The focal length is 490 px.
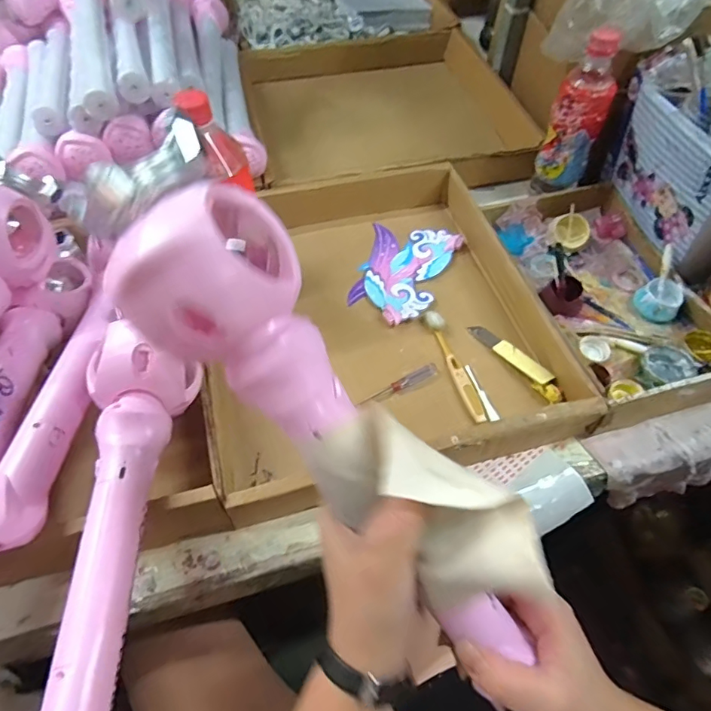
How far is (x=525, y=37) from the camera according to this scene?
2.343 ft

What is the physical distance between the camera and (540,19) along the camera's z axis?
0.680m

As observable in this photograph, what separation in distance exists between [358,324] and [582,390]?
0.239 meters

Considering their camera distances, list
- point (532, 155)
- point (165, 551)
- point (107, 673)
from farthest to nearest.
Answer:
1. point (532, 155)
2. point (165, 551)
3. point (107, 673)

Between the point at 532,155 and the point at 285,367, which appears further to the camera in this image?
the point at 532,155

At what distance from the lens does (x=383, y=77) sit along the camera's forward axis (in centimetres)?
84.6

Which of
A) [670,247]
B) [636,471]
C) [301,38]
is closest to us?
[636,471]

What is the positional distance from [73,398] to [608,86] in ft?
2.015

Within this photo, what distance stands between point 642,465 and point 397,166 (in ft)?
1.440

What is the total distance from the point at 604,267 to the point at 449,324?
0.708 feet

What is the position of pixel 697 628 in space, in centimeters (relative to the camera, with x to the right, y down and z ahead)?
(56.3, 45.0, 81.4)

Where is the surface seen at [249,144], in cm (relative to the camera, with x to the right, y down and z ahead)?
(-12.3, -24.5, 57.4)

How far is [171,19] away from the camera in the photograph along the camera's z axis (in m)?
0.675

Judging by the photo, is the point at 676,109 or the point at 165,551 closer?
the point at 165,551

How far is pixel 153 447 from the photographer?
14.88 inches

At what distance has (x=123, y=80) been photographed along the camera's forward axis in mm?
539

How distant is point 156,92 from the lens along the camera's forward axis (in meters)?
0.556

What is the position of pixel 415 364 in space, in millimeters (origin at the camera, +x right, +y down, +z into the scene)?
(62, 10, 515)

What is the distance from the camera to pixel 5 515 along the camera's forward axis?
0.331 meters

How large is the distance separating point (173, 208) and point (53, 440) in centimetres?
25.8

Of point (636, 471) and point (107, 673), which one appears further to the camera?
point (636, 471)

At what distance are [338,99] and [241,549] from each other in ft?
2.311

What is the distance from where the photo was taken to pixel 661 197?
545 millimetres
